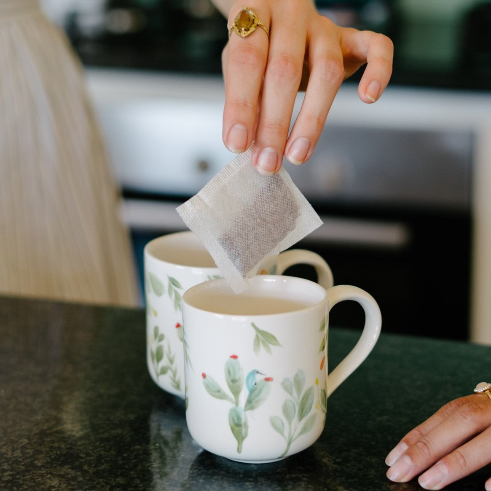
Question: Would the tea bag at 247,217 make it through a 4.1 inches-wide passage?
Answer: Yep

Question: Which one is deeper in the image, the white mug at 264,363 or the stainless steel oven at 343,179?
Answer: The stainless steel oven sits farther back.

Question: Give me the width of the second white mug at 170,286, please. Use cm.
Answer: The second white mug at 170,286: about 9.8 centimeters.

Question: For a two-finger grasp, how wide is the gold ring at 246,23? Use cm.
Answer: Close to 2.0 centimeters.

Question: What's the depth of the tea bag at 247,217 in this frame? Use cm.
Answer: Around 61.0 centimeters.

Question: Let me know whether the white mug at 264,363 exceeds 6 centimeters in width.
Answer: Yep

